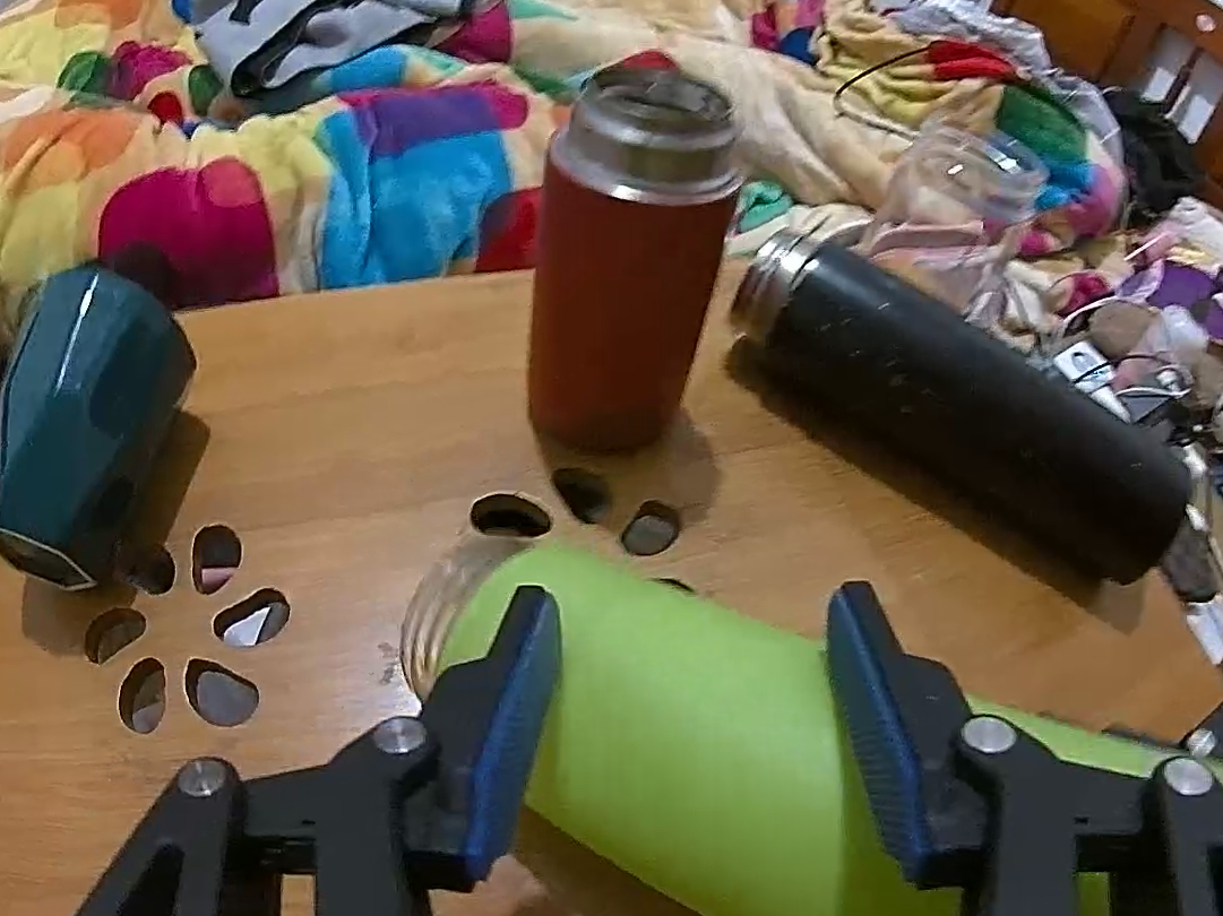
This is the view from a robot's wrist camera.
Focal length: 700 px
Input: Would you mind estimating how wide the red flask seen at (622,274) is, in cm? Just the number.
Output: 5.8
Input: closest to cam between the red flask seen at (622,274) and the round wooden table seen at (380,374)?
Output: red flask
Input: Let me know the depth of the black flask seen at (956,421). Report lengths in cm. Just the number.
Output: 25.7
